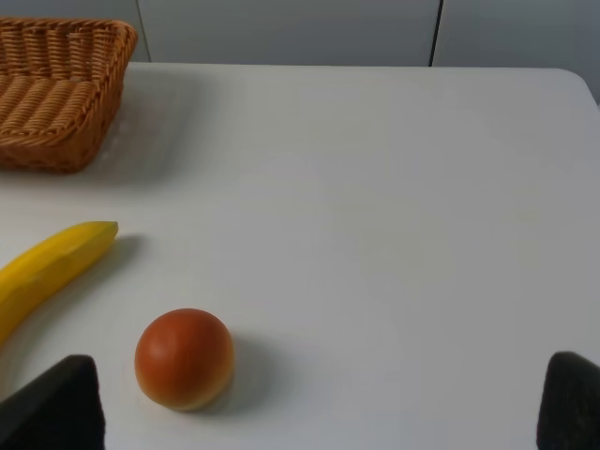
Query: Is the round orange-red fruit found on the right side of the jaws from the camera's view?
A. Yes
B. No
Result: B.
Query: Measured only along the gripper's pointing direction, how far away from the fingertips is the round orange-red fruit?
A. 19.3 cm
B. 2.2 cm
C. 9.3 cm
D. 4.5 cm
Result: A.
